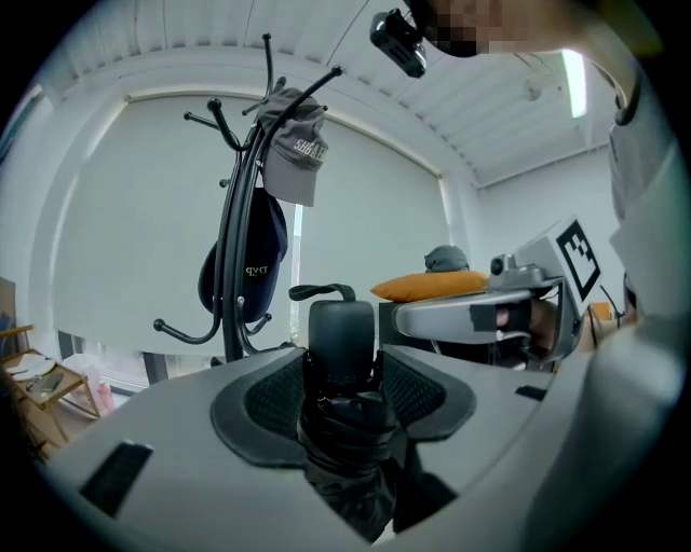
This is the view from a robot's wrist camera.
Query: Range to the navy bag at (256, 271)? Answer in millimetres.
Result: Around 307 mm.
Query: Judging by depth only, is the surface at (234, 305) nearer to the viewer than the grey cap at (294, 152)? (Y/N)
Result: Y.
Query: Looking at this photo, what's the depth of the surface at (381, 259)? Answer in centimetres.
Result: Around 116.9 cm.
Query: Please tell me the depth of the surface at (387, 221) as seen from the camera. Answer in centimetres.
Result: Around 123.8 cm.
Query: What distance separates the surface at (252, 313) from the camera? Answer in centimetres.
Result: Around 24.8 cm.
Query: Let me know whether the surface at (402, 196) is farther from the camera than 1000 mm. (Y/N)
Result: Y.
